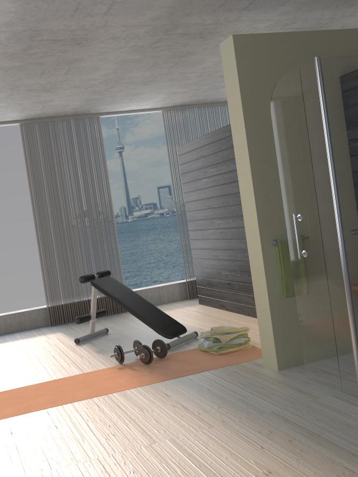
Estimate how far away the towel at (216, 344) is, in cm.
498.7
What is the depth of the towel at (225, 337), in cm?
500.1
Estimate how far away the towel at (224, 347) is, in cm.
496.5
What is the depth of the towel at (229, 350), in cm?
496.4
